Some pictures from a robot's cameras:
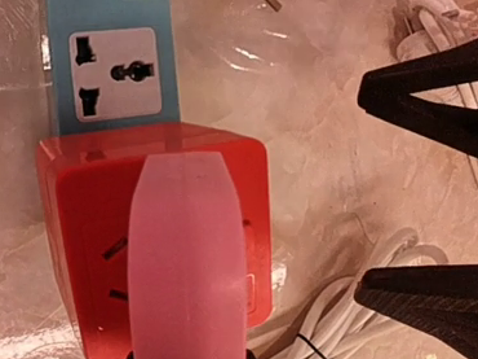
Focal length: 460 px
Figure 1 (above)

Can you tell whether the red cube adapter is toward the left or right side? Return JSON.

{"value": "left"}

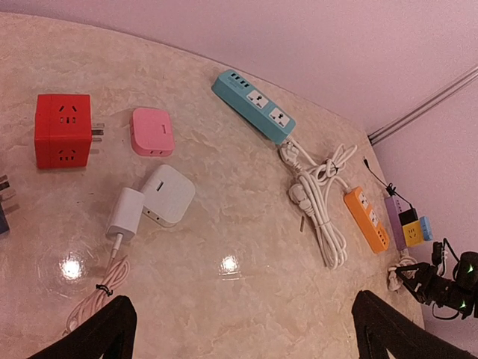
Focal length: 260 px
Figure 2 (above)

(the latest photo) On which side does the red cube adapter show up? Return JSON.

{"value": "left"}

